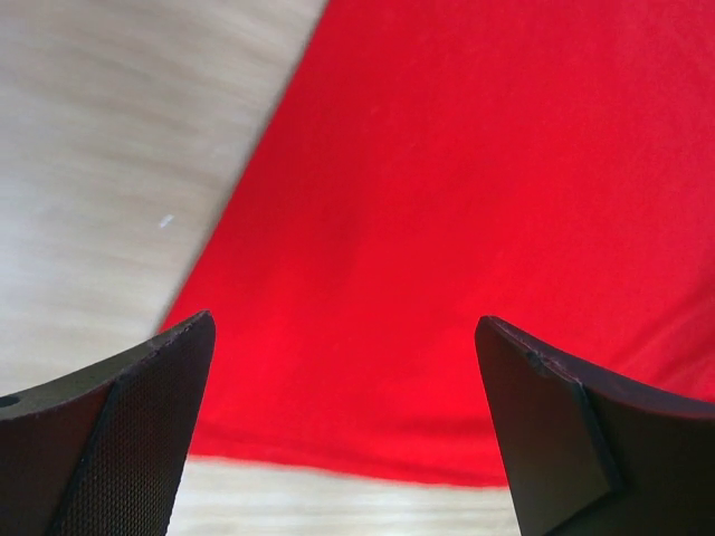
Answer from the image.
More than 0.16 m between the camera and point 10,377? (yes/no)
Yes.

What's the range from the camera to point 335,140, in m? Number only.
0.236

How much distance separates the camera from point 273,305, in m? Number only.
0.247

Tell me how far it is between point 535,376 and point 10,377. (Unit: m) Number only.
0.238

which one closer to camera, point 535,376 or point 41,261?
point 535,376

Estimate the camera's range to point 323,322. (Unit: m) Number only.
0.261

